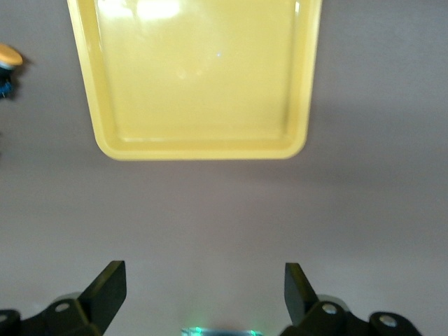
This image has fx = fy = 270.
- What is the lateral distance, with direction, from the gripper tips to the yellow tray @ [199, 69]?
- That's 1.0 inches to the left.
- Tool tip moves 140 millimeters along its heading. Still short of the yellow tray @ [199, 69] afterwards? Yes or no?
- yes
